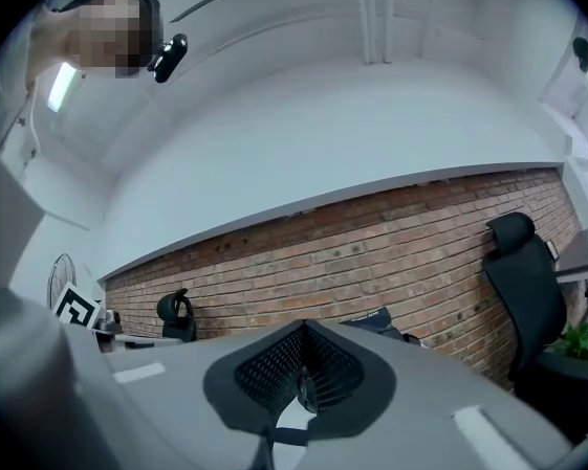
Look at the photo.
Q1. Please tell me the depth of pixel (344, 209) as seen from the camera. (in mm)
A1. 725 millimetres

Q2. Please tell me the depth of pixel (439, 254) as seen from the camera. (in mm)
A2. 530 millimetres

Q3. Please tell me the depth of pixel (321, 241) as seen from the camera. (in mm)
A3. 712 millimetres

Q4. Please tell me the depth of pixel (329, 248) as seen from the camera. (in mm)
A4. 690 millimetres

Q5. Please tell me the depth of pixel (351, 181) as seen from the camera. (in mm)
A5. 605 millimetres

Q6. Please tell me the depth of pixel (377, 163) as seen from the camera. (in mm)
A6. 597 millimetres

